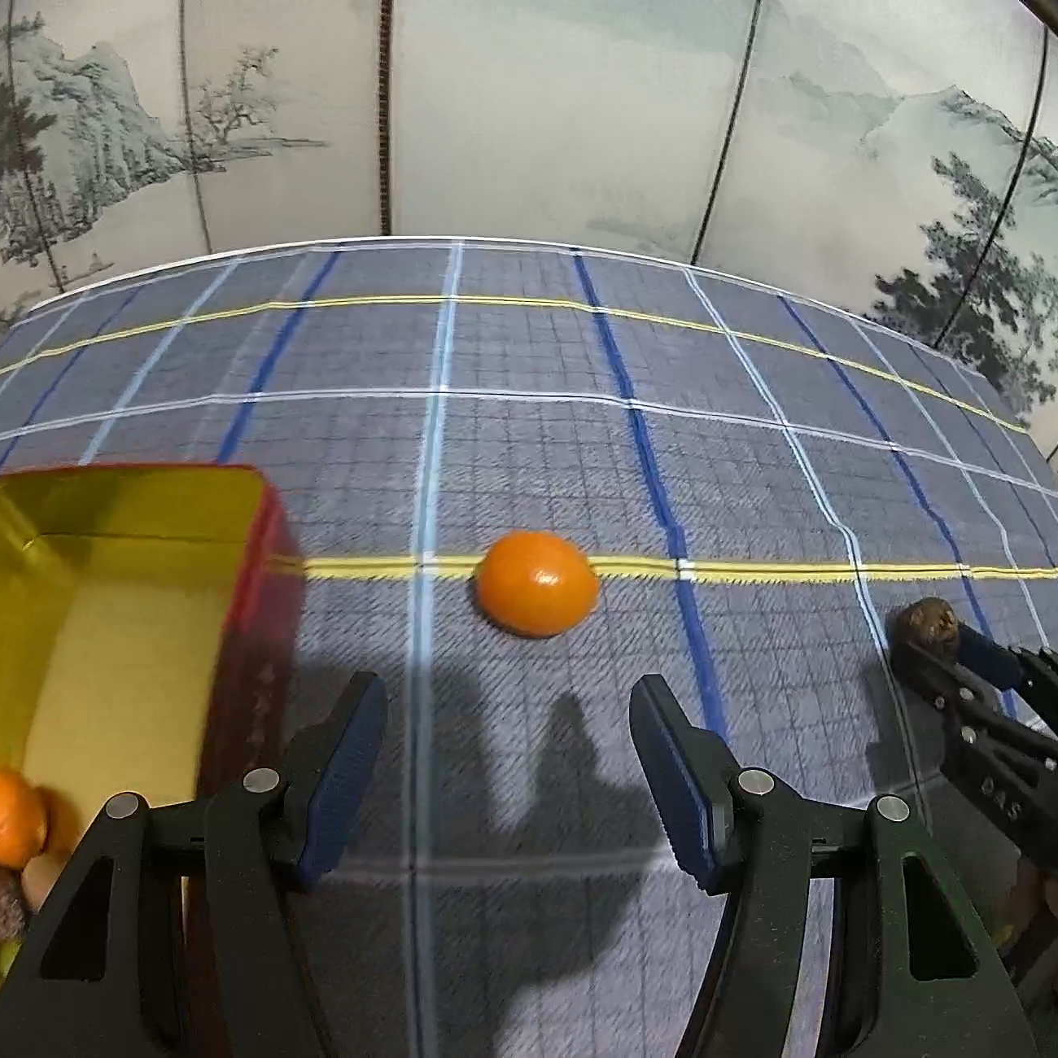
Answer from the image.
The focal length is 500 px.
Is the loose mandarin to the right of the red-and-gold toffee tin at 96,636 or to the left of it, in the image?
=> Right.
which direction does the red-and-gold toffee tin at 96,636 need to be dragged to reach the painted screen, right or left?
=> Right.
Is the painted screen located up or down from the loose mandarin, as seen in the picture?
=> Up.
